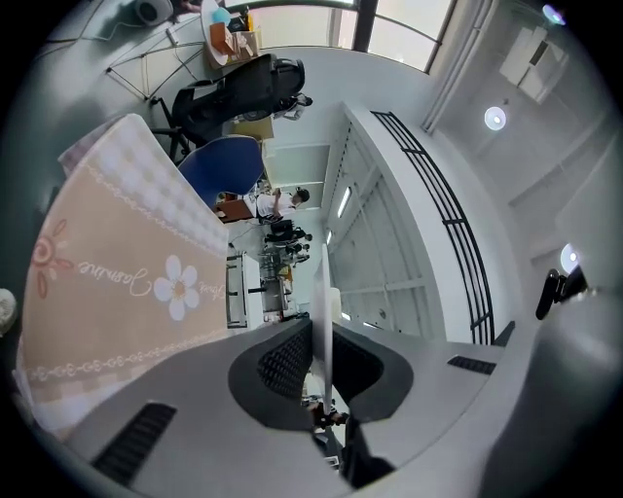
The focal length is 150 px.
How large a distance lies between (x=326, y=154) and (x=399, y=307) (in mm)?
4261

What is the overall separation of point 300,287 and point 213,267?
4545mm

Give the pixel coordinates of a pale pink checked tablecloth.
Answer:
(118, 254)

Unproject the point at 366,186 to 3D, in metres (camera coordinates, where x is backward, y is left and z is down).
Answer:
(-2.540, -1.002, -1.142)

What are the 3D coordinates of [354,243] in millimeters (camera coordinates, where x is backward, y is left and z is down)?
(-4001, -1170, -95)

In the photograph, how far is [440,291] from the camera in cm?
121.4

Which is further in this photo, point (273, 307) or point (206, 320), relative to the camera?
point (273, 307)

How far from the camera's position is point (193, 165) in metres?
0.697

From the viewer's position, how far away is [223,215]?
83.48 inches

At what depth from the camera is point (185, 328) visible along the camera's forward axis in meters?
0.299

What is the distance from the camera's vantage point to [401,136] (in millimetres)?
2277

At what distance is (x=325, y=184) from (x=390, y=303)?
423.0 cm

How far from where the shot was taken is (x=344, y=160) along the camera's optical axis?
3.748 metres

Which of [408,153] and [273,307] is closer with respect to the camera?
[408,153]

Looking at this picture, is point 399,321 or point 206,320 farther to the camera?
point 399,321

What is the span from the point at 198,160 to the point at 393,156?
2.362 metres

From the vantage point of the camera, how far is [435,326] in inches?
48.17

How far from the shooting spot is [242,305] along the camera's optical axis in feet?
3.868
